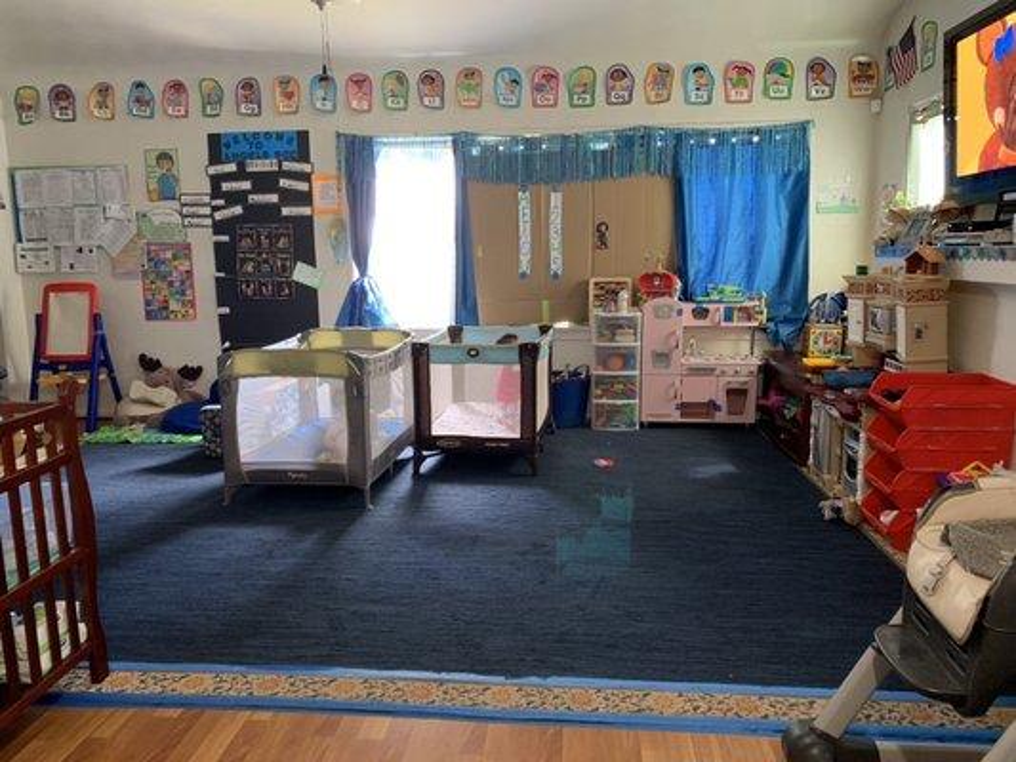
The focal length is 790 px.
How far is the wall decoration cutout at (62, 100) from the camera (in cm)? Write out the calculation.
Edge pixels: (61, 83), (61, 122)
Physical size ≈ 26.8 cm
Size in pixels = 122 − 83 = 39 px
Depth = focal length × physical size ÷ size in pixels = 790 × 26.8 ÷ 39 = 542.9 cm
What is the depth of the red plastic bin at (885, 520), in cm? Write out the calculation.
Edge pixels: (859, 505), (914, 527)
Physical size ≈ 23.3 cm
Size in pixels = √((914 − 859)² + (527 − 505)²) = 59 px
Depth = focal length × physical size ÷ size in pixels = 790 × 23.3 ÷ 59 = 312.0 cm
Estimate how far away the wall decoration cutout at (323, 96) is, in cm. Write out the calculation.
Edge pixels: (321, 73), (321, 112)
Physical size ≈ 26.3 cm
Size in pixels = 112 − 73 = 39 px
Depth = focal length × physical size ÷ size in pixels = 790 × 26.3 ÷ 39 = 532.7 cm
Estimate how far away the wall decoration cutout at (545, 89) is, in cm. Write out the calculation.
Edge pixels: (545, 65), (545, 108)
Physical size ≈ 28.3 cm
Size in pixels = 108 − 65 = 43 px
Depth = focal length × physical size ÷ size in pixels = 790 × 28.3 ÷ 43 = 519.9 cm
